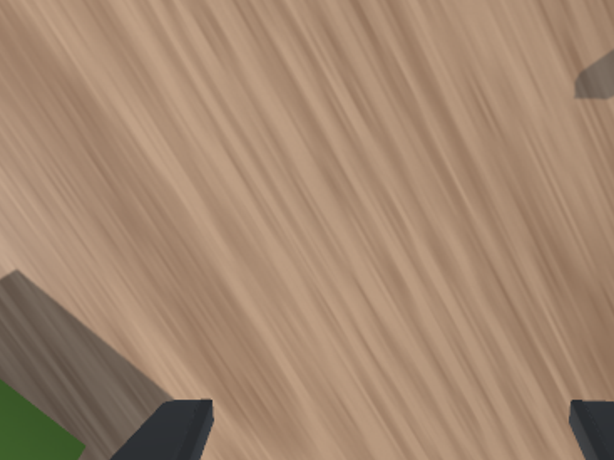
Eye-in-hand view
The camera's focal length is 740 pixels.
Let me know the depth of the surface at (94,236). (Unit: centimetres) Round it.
About 17 centimetres.

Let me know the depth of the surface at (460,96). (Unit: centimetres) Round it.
About 15 centimetres.

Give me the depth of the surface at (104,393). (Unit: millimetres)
About 186 millimetres.

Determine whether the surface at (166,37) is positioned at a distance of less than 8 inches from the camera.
Yes.

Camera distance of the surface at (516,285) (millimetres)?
About 164 millimetres.

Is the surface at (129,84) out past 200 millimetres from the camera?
No.

